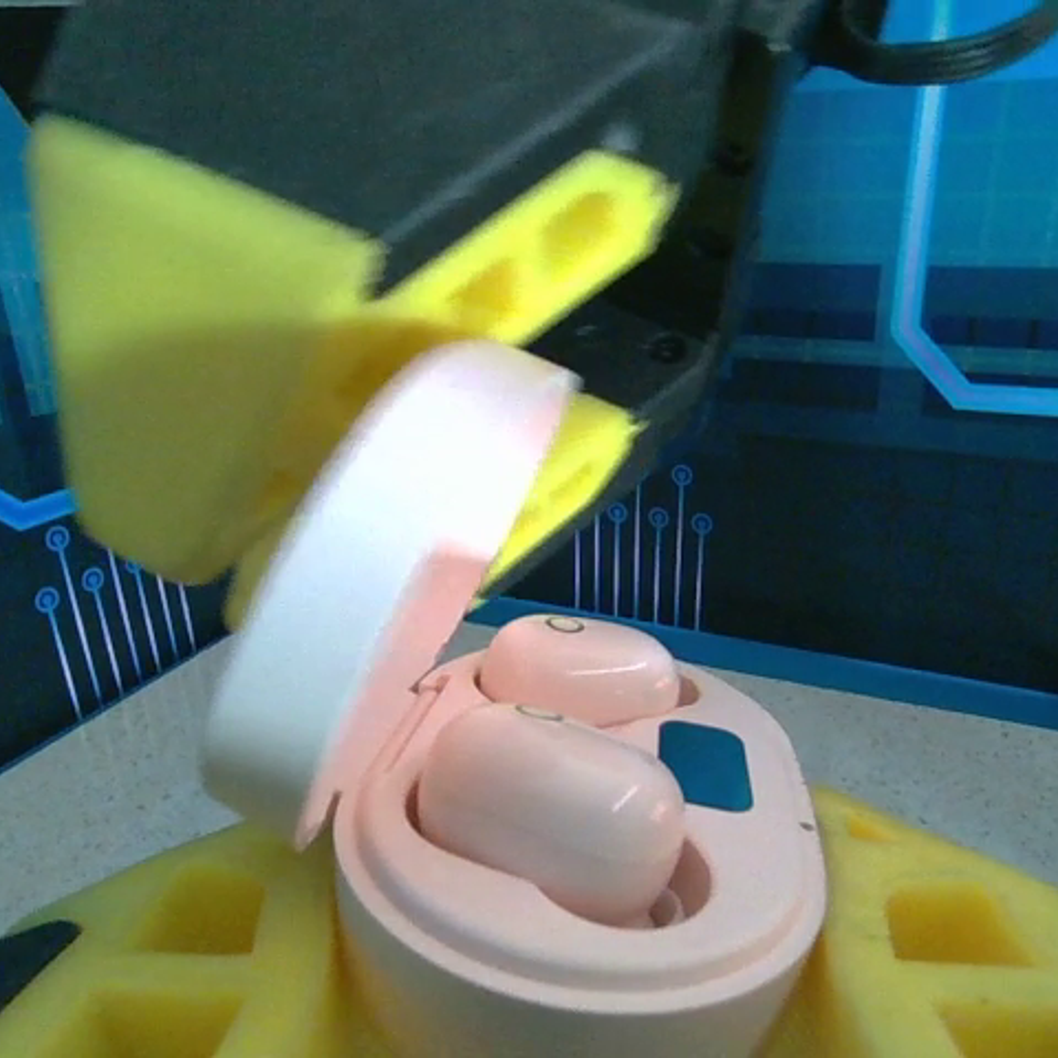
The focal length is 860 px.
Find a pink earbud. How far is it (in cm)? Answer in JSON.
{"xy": [527, 792], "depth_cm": 6.0}
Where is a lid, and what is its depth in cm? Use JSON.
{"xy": [389, 545], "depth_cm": 5.8}
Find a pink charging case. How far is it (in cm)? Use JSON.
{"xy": [468, 964], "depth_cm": 5.6}
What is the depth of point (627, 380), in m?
0.131
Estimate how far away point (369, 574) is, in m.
0.057
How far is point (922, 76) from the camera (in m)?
0.130
